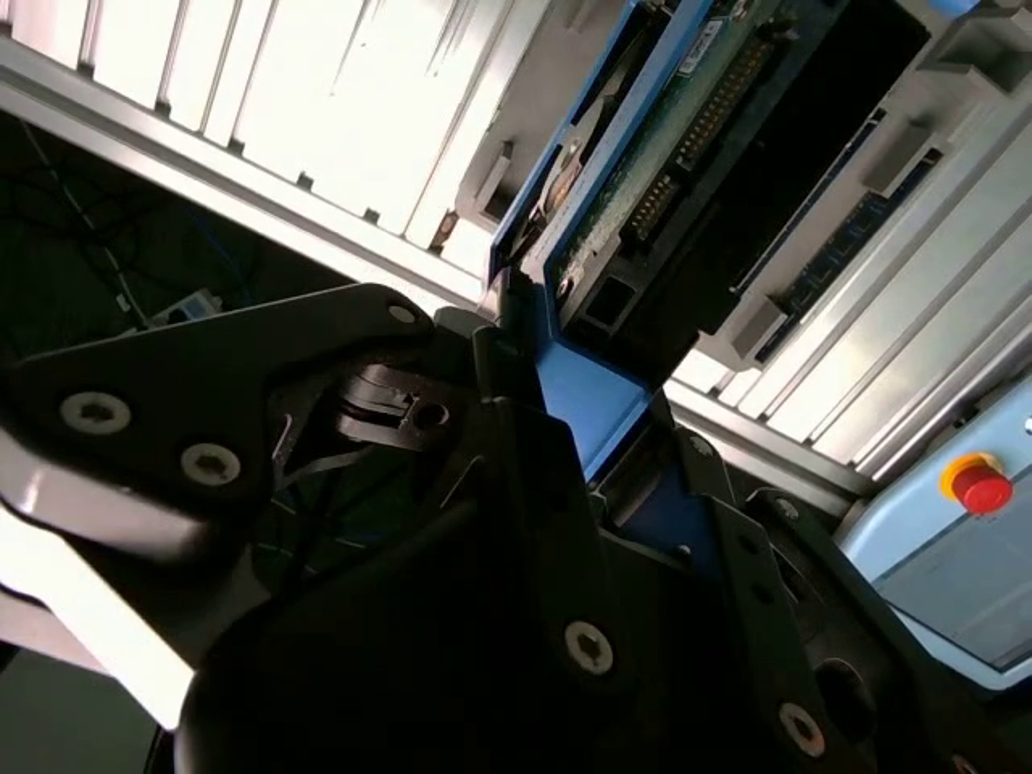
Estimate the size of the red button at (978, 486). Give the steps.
Real size ≈ 2.9 cm
Edge pixels: (963, 470), (999, 507)
Size in pixels = √((999 - 963)² + (507 - 470)²) = 52 px
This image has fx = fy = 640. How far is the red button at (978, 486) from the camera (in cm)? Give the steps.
Depth = focal length × real size / size in pixels = 640 × 2.9 / 52 = 35.7 cm
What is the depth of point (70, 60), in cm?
32.1
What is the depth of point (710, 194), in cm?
11.2
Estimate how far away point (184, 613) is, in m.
0.064
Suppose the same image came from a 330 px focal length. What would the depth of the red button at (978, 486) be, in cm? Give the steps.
Depth = focal length × real size / size in pixels = 330 × 2.9 / 52 = 18.4 cm
